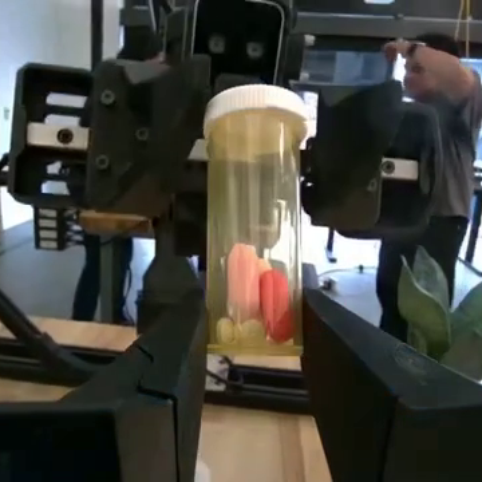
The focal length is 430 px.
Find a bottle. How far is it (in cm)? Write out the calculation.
Location: (255, 126)
Endpoints: (250, 354), (256, 85)
Apparent size = sqrt((256 - 250)**2 + (354 - 85)**2) = 269 px
Actual size ~ 6.4 cm
Distance = focal length * actual size / apparent size = 430 * 6.4 / 269 = 10.2 cm
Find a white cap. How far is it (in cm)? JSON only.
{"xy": [257, 95], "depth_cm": 10.6}
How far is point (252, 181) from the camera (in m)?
0.106
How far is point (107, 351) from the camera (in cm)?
65.0
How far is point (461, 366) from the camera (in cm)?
41.3
